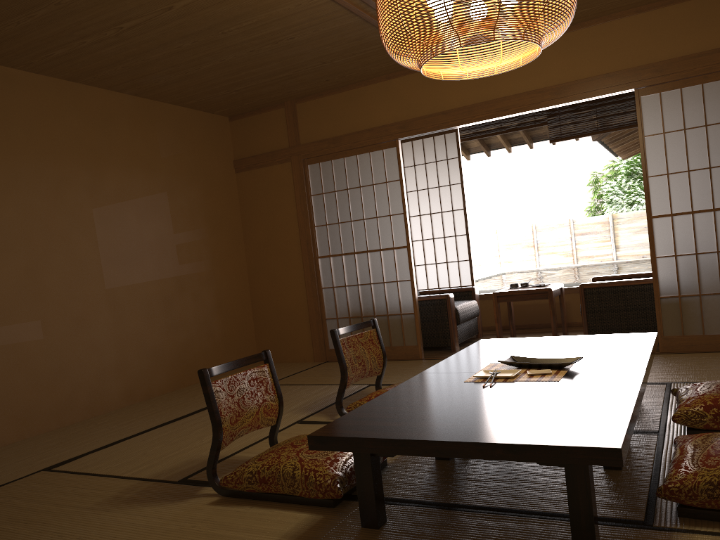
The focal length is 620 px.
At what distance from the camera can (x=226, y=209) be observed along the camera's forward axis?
6.11 metres

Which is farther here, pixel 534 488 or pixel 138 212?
pixel 138 212

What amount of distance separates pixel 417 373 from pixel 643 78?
107 inches

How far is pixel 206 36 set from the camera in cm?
410

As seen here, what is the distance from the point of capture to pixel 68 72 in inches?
176

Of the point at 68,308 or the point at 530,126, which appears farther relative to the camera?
the point at 530,126

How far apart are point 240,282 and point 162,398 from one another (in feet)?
5.06

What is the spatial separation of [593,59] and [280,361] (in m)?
3.84

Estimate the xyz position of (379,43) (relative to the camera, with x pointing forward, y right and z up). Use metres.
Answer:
(4.59, 0.14, 1.76)

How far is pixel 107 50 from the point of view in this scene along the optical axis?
13.6ft

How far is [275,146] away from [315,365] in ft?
7.02

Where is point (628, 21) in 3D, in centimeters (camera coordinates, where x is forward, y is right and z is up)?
(450, 194, 188)

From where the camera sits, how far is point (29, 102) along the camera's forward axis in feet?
14.3

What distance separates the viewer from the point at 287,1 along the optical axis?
12.1 feet

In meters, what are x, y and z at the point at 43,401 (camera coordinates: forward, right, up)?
(4.26, -2.16, -0.82)

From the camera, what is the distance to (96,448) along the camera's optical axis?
368 centimetres

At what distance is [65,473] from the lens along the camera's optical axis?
3234 millimetres

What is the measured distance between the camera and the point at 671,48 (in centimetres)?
438

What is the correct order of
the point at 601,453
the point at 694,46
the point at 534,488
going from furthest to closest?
the point at 694,46 → the point at 534,488 → the point at 601,453

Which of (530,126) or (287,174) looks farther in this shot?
(530,126)

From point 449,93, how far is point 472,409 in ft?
11.8

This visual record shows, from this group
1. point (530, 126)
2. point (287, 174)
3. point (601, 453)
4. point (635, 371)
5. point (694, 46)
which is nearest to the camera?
point (601, 453)

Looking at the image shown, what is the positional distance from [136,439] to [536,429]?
2719mm
